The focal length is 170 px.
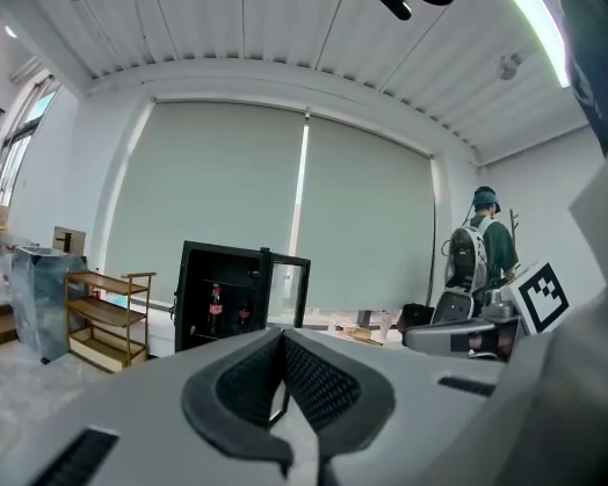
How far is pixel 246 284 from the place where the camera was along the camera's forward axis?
99.3cm

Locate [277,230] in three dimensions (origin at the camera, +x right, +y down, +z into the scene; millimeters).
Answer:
(-227, -113, 1514)

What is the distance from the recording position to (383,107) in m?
1.676

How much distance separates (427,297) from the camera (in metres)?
1.942

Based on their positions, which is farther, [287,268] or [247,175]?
[247,175]

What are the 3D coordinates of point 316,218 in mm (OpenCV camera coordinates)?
(114, -225, 1609)

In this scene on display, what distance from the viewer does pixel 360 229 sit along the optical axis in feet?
5.637

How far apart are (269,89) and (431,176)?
2282mm

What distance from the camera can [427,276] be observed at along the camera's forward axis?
6.416 ft

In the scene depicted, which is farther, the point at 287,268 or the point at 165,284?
the point at 165,284

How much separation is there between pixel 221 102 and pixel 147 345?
2.445m

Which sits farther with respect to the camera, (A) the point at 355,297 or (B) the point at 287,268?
(A) the point at 355,297

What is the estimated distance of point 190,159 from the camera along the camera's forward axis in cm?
135.0

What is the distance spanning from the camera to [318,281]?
5.145 ft

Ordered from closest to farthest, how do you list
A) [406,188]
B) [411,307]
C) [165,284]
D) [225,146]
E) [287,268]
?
[287,268] < [165,284] < [225,146] < [411,307] < [406,188]

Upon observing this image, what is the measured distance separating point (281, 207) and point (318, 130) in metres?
0.971

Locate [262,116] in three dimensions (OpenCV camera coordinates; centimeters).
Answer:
(-40.3, -133.3, 157.1)

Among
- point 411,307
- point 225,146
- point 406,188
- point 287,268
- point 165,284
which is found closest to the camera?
point 287,268

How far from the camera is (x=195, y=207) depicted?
1.336 metres

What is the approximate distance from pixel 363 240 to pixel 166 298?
191.5 cm

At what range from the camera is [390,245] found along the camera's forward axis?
180.6 cm

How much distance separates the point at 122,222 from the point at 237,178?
119.0cm

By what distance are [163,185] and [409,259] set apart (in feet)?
8.705
